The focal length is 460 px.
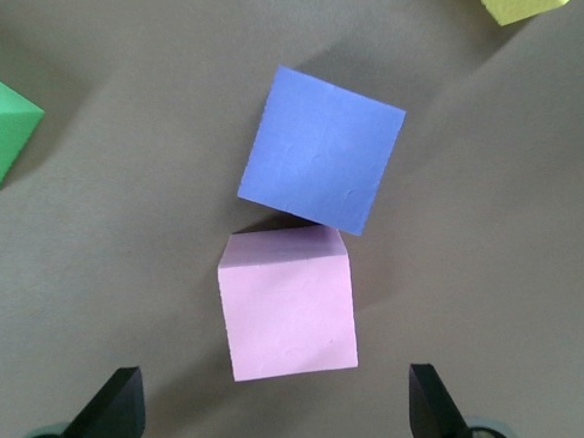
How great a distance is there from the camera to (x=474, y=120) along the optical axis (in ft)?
0.84

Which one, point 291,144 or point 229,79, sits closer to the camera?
point 291,144

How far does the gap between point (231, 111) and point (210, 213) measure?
59 mm

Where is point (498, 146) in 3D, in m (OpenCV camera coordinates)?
(0.119, -0.042, 0.261)

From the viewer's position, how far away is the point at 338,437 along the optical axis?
1.004 feet

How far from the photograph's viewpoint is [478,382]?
29.8 centimetres

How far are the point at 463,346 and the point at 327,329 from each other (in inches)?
4.81

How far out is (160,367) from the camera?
11.46 inches

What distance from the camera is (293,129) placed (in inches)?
7.79

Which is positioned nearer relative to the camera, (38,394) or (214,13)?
(214,13)

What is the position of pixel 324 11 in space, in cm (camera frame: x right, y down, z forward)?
(1.8, -11.1, 24.3)

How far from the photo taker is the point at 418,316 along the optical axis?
286mm

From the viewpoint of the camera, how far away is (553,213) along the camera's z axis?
0.887 ft

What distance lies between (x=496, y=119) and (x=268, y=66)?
0.13 m

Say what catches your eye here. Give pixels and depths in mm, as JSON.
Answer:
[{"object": "pink block", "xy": [286, 303], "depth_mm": 213}]

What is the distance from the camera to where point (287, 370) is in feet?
0.74

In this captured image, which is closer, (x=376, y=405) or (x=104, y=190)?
(x=104, y=190)

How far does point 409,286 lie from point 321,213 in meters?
0.11
